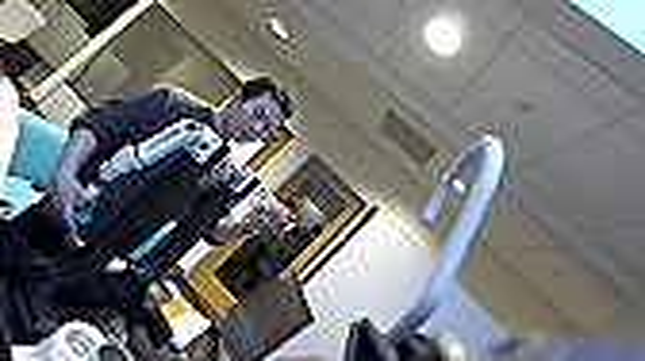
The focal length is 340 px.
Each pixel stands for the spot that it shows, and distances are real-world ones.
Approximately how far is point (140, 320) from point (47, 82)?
4.720 meters

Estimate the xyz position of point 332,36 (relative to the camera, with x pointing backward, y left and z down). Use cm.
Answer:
(-288.1, -11.8, -128.7)

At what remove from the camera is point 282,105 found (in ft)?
3.890

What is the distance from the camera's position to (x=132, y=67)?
465.5cm

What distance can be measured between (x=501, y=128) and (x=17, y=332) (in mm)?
2695

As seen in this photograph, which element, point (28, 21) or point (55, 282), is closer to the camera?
point (55, 282)

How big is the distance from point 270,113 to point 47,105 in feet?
15.624

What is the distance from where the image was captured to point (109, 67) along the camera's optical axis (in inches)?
180.81

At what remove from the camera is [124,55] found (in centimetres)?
467.5

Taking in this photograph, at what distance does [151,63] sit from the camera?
4.661m

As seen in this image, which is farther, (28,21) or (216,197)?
(28,21)

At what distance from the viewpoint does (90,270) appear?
0.936 m

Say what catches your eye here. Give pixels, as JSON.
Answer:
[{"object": "hook", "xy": [454, 232]}]

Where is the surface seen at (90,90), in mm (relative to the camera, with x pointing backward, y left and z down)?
(-4565, 3036, -1331)

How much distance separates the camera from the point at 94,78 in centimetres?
456.7

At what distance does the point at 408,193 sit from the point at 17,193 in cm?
353.4

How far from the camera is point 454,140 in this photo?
105.27 inches

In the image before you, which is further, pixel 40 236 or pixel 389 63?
pixel 389 63
